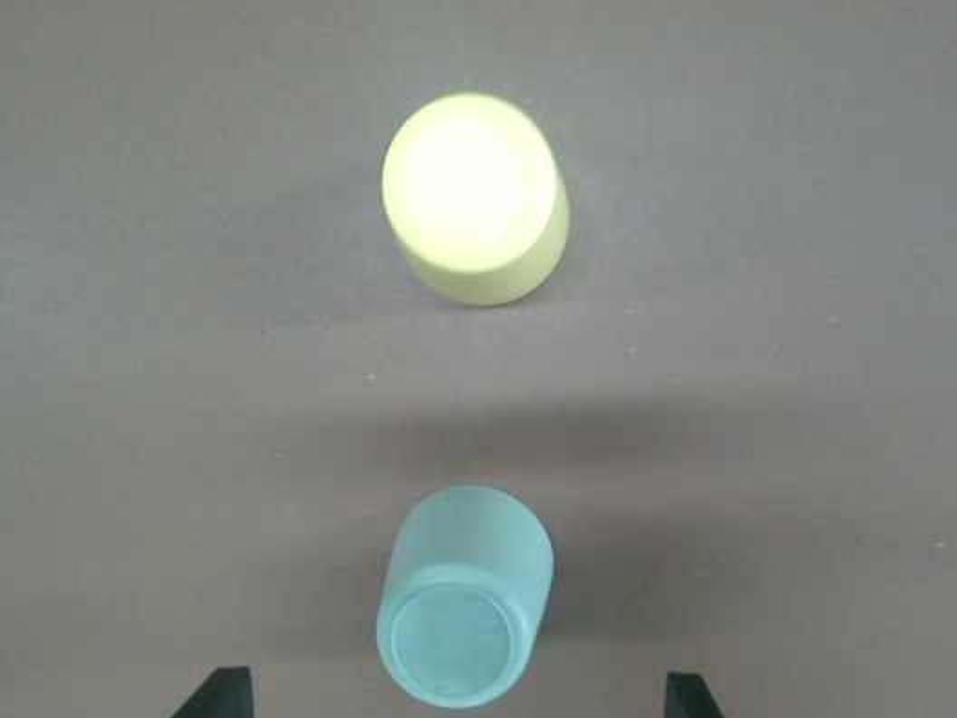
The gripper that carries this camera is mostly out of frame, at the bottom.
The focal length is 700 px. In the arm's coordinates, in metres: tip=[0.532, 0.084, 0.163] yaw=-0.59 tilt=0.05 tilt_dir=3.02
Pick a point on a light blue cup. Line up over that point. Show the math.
Light blue cup: at (468, 575)
Going straight down, the gripper lands at: (490, 562)
Offset right in the image ≈ -0.007 m
Offset up in the image ≈ -0.001 m
Image right, in the arm's axes = (cos(yaw), sin(yaw)) = (cos(-0.59), sin(-0.59)) = (0.831, -0.556)
Image up, in the arm's axes = (-sin(yaw), cos(yaw)) = (0.556, 0.831)
Move = offset right * image right + offset up * image up = -0.007 * (0.831, -0.556) + (-0.001) * (0.556, 0.831) = (-0.006, 0.003) m
New position = tip + move = (0.532, 0.084) + (-0.006, 0.003) = (0.526, 0.087) m
Distance to move = sqrt((-0.006)^2 + 0.003^2) = 0.007 m
Already lined up (within 0.02 m)? 0.007 < 0.02, so yes
